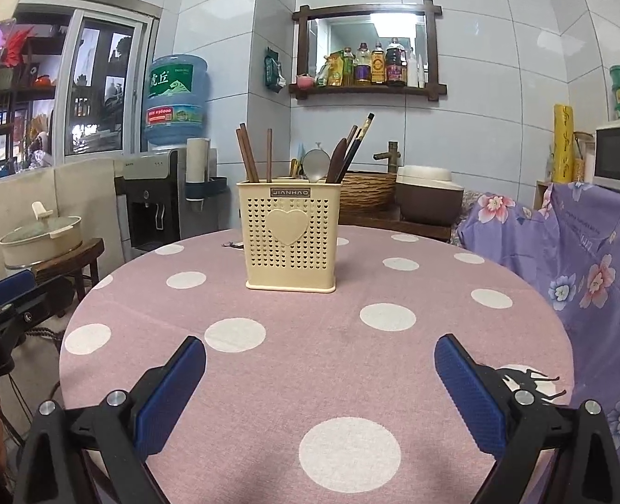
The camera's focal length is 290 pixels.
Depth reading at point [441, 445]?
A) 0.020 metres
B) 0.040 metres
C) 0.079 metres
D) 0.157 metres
D) 0.157 metres
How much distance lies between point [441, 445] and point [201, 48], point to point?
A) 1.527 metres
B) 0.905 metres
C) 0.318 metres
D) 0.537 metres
A) 1.527 metres
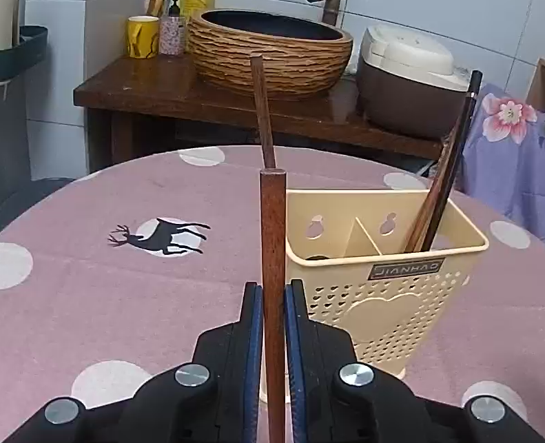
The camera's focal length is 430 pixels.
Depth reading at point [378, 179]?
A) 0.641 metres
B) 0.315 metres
A) 0.641 metres
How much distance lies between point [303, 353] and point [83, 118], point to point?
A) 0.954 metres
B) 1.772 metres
A) 0.954 metres
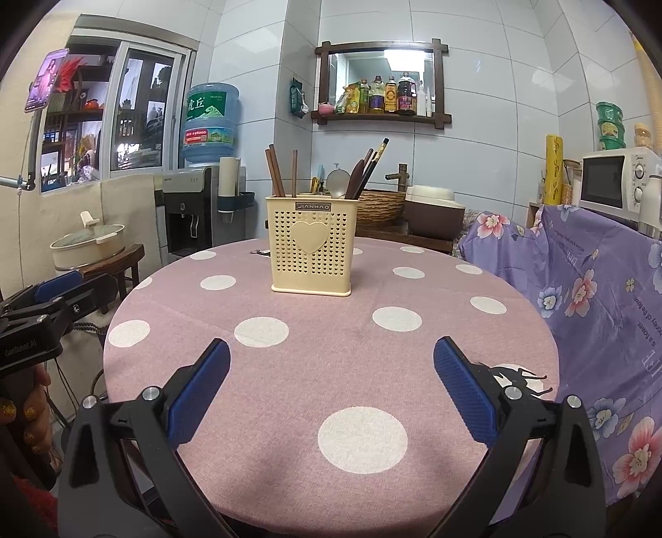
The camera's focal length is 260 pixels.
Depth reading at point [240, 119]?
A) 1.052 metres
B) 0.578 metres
A) 1.052 metres
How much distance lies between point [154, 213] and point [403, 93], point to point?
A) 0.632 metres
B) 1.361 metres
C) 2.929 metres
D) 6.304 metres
B) 1.361 metres
